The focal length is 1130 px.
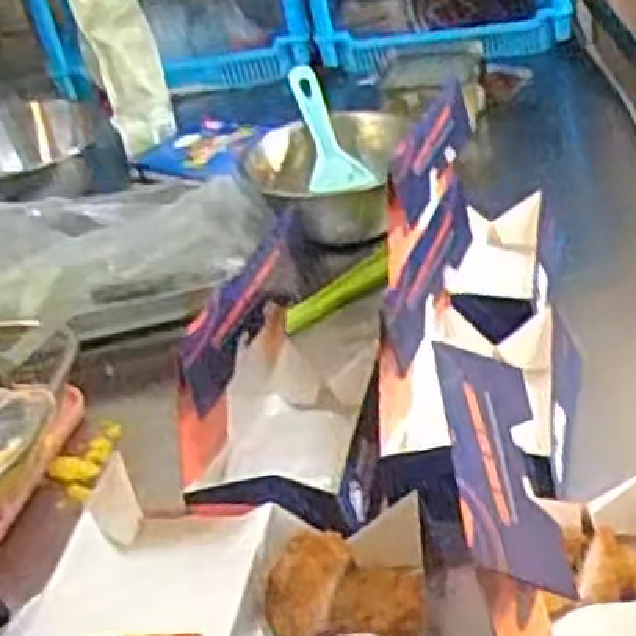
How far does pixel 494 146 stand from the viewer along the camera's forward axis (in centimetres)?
115.7

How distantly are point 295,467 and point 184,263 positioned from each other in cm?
27.8

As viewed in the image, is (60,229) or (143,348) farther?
(60,229)

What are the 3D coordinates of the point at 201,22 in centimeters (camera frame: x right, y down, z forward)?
(-14.4, -37.7, 152.5)

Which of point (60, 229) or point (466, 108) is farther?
point (466, 108)

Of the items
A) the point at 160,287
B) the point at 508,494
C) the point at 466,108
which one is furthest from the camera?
the point at 466,108

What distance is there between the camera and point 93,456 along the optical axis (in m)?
0.827

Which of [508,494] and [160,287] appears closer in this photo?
[508,494]

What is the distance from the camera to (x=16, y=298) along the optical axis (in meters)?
0.949

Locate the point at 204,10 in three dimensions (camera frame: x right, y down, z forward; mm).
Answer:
(-138, -388, 1509)

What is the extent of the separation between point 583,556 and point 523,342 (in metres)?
0.212

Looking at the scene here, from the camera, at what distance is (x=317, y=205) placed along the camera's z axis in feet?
3.319

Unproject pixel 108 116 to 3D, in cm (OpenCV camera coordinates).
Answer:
(-21.2, -20.6, 123.8)

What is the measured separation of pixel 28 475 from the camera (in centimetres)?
76.8

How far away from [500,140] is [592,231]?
135 mm

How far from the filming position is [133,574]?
0.661 meters

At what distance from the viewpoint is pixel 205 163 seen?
1.199 meters

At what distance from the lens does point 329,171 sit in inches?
41.67

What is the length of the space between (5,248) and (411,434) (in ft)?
1.677

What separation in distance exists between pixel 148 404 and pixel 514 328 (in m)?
0.336

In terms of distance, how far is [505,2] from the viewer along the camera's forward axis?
140.2 centimetres

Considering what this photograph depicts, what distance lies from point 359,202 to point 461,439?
20.55 inches

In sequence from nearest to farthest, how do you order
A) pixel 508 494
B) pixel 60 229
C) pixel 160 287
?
1. pixel 508 494
2. pixel 160 287
3. pixel 60 229
